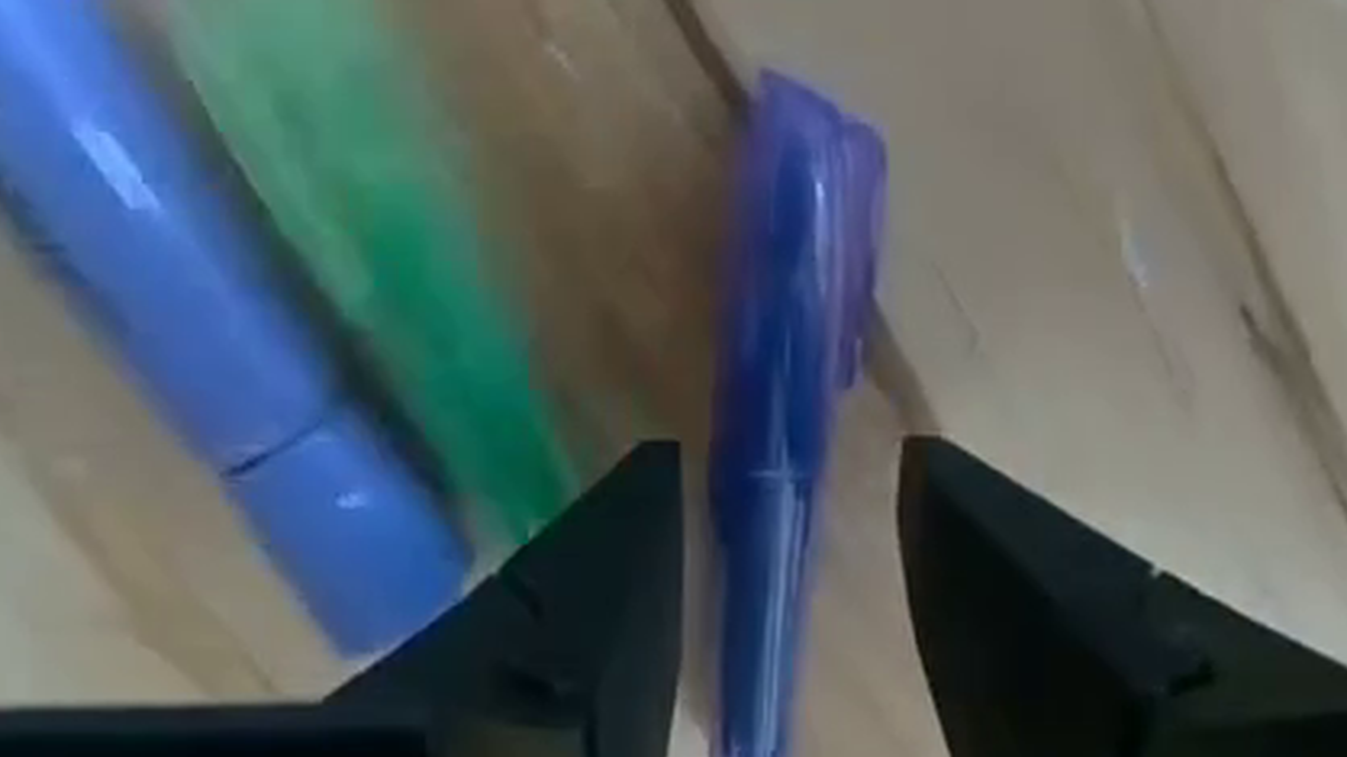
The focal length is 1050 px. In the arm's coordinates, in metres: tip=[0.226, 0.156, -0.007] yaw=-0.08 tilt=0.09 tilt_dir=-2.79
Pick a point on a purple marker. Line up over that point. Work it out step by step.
Purple marker: at (781, 413)
Spot straight below the gripper: (804, 478)
Gap right in the picture ≈ -0.003 m
Gap up in the picture ≈ 0.009 m
Picture right, in the arm's axes = (cos(yaw), sin(yaw)) = (cos(-0.08), sin(-0.08)) = (0.997, -0.080)
Picture up, in the arm's axes = (-sin(yaw), cos(yaw)) = (0.080, 0.997)
Move = gap right × picture right + gap up × picture up = -0.003 × (0.997, -0.080) + 0.009 × (0.080, 0.997) = (-0.002, 0.009) m
New position = tip + move = (0.226, 0.156) + (-0.002, 0.009) = (0.224, 0.165) m
Distance to move = √((-0.002)² + 0.009²) = 0.009 m
Lined up before the move (within 0.02 m)? 0.009 < 0.02, so yes
